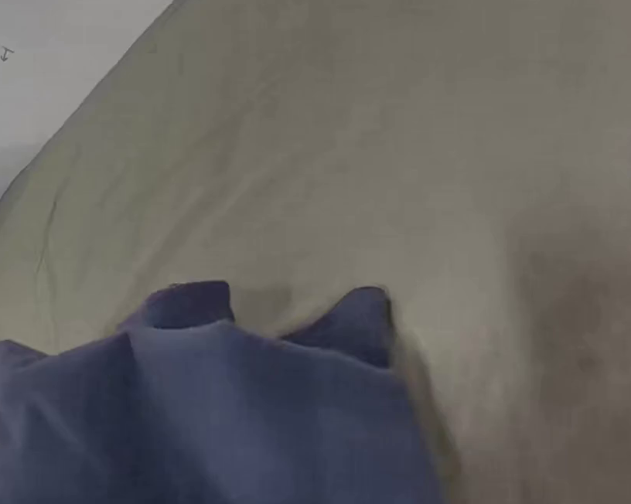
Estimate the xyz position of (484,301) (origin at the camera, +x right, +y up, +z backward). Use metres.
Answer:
(0.044, -0.011, -0.110)

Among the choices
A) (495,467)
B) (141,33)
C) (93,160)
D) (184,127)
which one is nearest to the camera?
(495,467)

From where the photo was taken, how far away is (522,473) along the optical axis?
82 mm

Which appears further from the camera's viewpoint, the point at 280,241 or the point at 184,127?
the point at 184,127

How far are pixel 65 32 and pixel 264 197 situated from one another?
1.130 meters

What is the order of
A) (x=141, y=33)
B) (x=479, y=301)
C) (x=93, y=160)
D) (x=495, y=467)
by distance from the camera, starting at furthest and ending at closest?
(x=141, y=33), (x=93, y=160), (x=479, y=301), (x=495, y=467)

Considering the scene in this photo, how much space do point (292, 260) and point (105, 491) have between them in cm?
9.9

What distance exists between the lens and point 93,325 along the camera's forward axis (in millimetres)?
231

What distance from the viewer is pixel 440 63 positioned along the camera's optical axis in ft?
0.553

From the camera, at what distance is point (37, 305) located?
1.069 ft

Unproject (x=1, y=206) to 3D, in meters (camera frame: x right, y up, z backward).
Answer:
(-0.896, 0.181, -1.067)

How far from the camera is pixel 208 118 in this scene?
0.920 ft

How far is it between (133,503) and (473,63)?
0.189m

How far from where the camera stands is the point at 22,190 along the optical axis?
32.85 inches

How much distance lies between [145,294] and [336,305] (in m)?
0.121

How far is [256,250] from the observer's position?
174mm

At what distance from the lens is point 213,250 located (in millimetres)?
193

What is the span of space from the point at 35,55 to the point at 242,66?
106.3cm

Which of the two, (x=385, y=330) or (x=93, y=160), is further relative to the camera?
(x=93, y=160)

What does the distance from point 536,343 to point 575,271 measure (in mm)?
21

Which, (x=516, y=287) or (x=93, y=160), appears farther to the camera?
(x=93, y=160)

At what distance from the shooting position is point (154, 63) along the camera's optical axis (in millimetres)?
527

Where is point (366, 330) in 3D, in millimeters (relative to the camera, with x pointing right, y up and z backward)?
(15, -21, -121)
